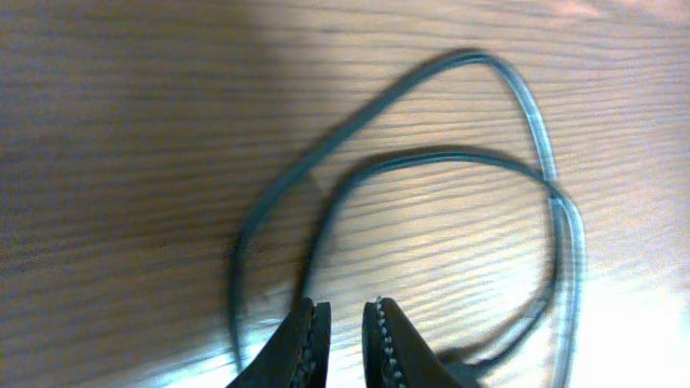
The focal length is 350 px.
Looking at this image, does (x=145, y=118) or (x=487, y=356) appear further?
(x=487, y=356)

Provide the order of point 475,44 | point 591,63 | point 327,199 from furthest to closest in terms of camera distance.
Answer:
point 591,63
point 475,44
point 327,199

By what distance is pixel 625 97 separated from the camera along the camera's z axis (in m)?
0.193

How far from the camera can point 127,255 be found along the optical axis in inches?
3.53

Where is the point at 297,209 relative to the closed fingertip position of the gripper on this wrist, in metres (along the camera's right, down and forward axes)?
(-0.015, -0.029, 0.015)

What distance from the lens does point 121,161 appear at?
0.289 feet

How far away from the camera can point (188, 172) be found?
0.095 metres

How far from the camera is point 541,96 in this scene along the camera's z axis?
16.1 cm

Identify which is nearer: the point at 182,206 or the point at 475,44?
the point at 182,206

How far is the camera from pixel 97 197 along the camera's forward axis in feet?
0.283

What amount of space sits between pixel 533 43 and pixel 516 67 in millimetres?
16

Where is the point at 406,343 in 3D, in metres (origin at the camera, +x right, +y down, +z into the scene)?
(0.012, 0.029, 0.069)

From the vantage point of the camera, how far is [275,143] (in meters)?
0.106

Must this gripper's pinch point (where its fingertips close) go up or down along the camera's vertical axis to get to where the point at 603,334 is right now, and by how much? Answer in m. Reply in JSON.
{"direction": "down", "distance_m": 0.045}

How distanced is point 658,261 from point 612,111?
10.7 cm

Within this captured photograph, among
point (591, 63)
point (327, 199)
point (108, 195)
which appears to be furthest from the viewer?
point (591, 63)

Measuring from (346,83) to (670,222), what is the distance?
242 millimetres

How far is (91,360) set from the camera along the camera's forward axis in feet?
0.287

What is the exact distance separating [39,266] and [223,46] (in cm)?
7.2

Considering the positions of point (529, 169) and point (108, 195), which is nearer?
point (108, 195)

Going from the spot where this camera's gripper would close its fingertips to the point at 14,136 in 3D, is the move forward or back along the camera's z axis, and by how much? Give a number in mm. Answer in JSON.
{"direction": "back", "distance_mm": 17}

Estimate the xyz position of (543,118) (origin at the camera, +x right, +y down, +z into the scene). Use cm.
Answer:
(9.1, -3.6, 16.2)

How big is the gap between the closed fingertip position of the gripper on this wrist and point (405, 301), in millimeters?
43

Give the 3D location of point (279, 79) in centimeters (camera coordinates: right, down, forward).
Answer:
(-2.0, -3.5, 10.5)

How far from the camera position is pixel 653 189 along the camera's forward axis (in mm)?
213

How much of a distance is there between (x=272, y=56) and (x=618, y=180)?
0.651 ft

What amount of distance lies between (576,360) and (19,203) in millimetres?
239
